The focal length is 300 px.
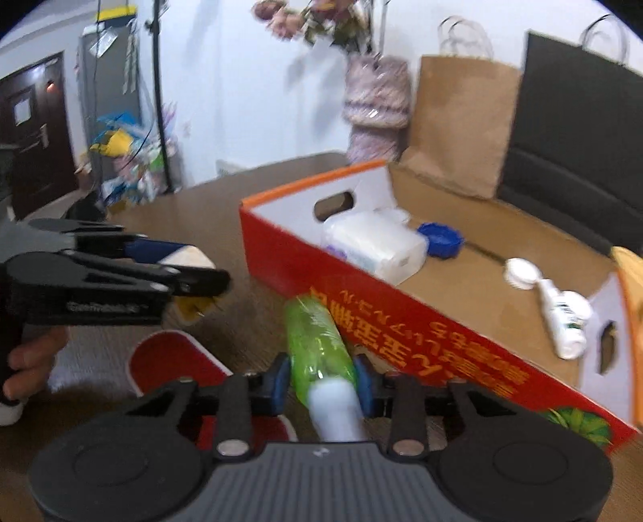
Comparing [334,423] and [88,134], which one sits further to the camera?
[88,134]

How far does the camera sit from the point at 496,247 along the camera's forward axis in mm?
311

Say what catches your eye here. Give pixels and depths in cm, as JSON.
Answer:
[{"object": "open red cardboard box", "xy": [406, 317], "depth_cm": 16.4}, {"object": "white cap", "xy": [334, 409], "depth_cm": 10.6}]

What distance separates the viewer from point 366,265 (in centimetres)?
25.3

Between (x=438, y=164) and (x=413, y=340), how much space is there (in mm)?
431

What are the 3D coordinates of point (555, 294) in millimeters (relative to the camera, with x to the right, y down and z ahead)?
(230, 4, 232)

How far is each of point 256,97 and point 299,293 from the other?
0.943m

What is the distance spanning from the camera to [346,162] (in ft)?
2.014

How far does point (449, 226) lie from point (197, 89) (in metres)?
1.394

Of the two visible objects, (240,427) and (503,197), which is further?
(503,197)

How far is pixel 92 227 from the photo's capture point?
167mm

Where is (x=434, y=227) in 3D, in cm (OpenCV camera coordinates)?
(12.8, -7.2, 32.5)

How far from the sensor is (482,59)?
0.331 meters

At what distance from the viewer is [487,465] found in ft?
0.151

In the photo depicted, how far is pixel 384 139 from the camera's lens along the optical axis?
525 millimetres

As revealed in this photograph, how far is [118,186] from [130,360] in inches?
99.07

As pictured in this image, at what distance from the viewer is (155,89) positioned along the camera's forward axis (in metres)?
0.621
